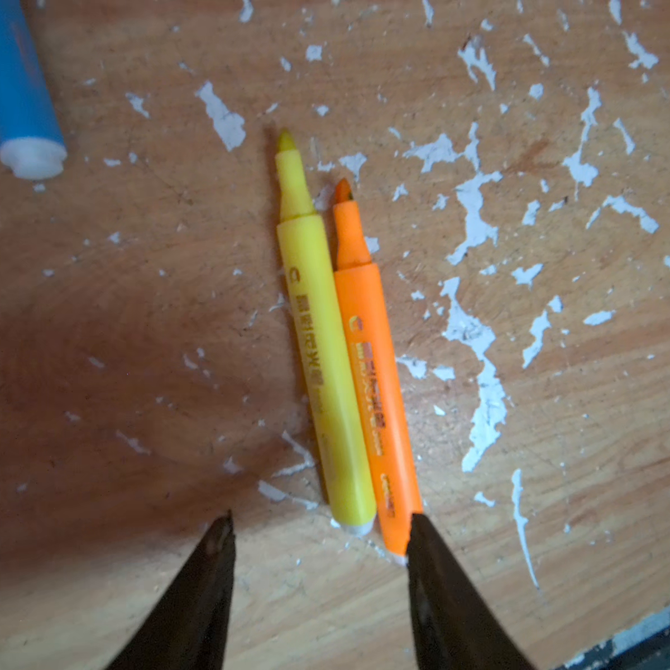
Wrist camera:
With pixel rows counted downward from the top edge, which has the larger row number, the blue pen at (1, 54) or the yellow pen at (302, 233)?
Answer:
the yellow pen
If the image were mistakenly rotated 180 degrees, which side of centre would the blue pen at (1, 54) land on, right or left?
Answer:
right
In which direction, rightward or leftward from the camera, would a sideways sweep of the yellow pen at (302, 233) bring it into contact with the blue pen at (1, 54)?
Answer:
leftward
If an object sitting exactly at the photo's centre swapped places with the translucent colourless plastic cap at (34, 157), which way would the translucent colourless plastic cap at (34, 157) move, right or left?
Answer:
right
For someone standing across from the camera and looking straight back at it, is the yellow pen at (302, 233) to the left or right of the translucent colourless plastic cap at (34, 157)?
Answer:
left
